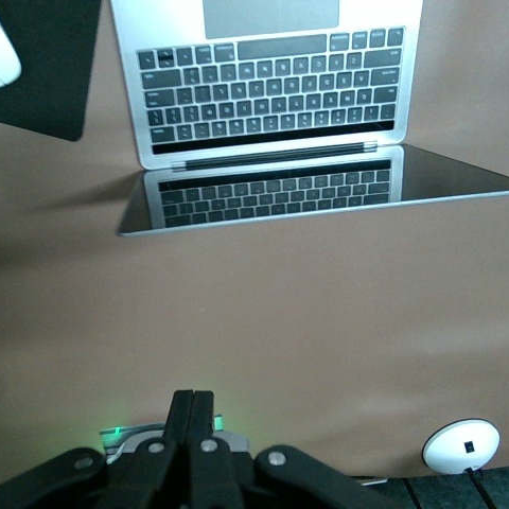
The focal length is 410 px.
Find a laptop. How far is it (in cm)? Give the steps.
Location: (269, 105)
Edge pixels: (132, 116), (407, 116)
Apparent size = 407 - 132 = 275 px
Real size ≈ 30.3 cm
Distance = focal length × real size / apparent size = 410 × 30.3 / 275 = 45.2 cm
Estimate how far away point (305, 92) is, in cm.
43.4
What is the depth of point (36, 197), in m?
0.464
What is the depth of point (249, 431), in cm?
68.1
